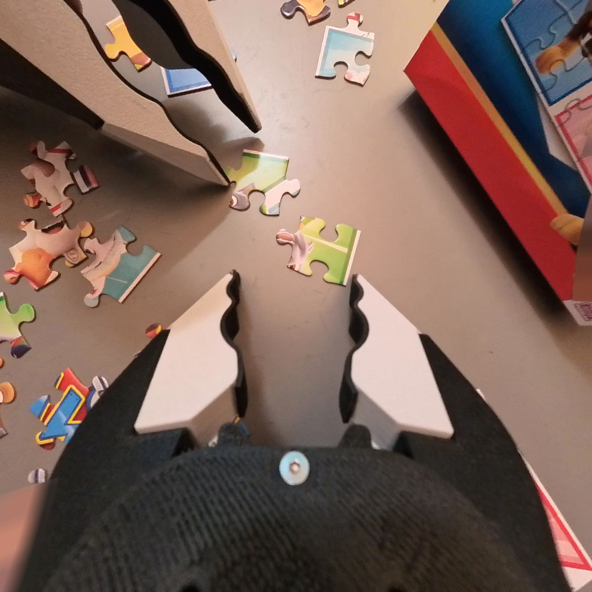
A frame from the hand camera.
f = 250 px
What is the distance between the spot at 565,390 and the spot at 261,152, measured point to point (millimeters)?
Somewhere around 237 mm.
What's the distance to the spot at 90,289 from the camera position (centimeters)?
15.3 cm from the camera.
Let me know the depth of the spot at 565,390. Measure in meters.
I'd say 0.149 m.
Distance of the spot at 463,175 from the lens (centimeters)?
It's about 16.1 cm away.
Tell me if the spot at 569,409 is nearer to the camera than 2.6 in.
No
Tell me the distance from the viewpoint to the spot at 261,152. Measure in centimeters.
The depth is 16.2 cm.
